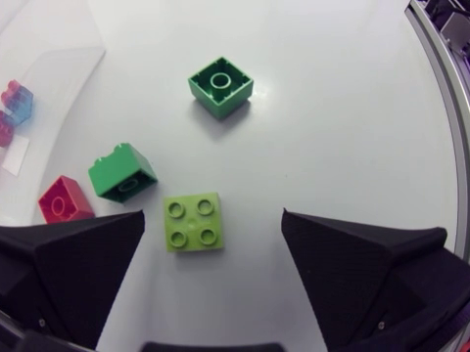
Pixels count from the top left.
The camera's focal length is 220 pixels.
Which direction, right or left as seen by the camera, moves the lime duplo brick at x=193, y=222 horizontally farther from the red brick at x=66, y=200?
Right
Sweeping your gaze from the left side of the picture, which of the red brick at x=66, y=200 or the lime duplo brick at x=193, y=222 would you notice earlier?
The red brick
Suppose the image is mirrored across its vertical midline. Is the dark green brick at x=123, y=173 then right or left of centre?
Right
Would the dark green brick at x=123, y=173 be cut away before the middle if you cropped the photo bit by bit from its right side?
No
